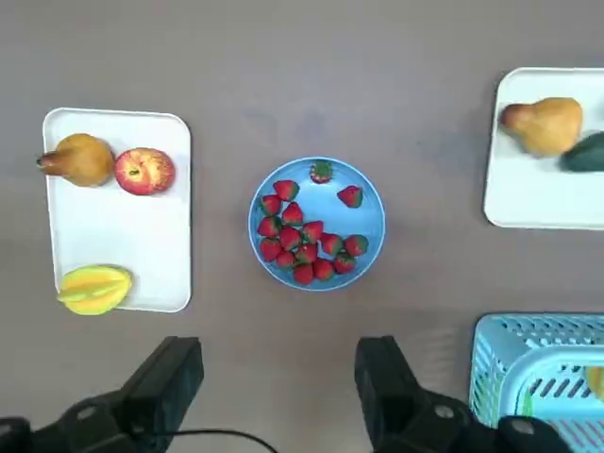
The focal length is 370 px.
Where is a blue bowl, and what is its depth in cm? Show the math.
Location: (319, 203)
Opposite edges: (248, 223), (384, 223)
Size in the image = 384 - 248 = 136 px
True size ~ 19.8 cm
Depth = focal length * true size / size in the image = 370 * 19.8 / 136 = 53.9 cm
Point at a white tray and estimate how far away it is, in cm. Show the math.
Location: (101, 226)
Opposite edges: (49, 209), (190, 209)
Size in the image = 190 - 49 = 141 px
True size ~ 22.5 cm
Depth = focal length * true size / size in the image = 370 * 22.5 / 141 = 59.0 cm
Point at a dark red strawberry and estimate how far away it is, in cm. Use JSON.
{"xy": [313, 228], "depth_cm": 52.6}
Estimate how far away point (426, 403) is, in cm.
9.4
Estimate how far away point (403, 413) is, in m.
0.10
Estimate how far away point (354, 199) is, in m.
0.52
